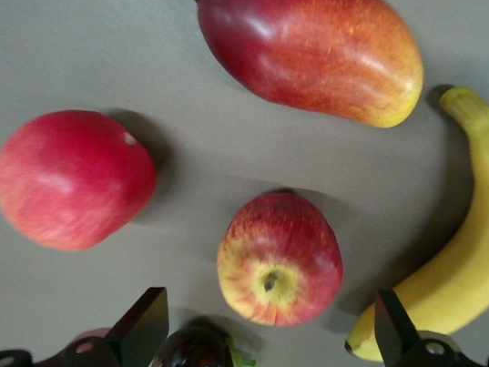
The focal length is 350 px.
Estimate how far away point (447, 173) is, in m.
0.23
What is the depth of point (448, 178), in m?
0.23
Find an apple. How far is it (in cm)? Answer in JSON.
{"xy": [279, 256], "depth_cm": 18.2}
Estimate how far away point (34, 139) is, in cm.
17.4
